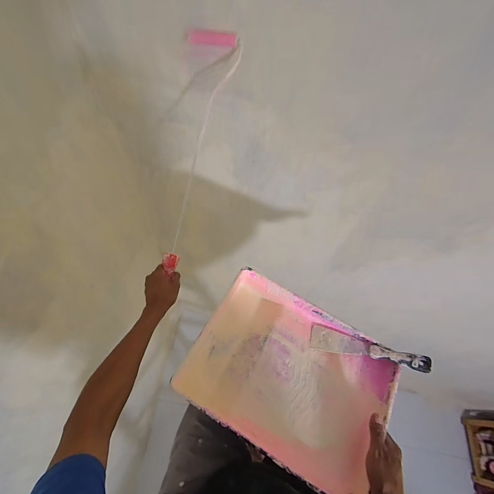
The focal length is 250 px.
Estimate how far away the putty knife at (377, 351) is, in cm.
49.3
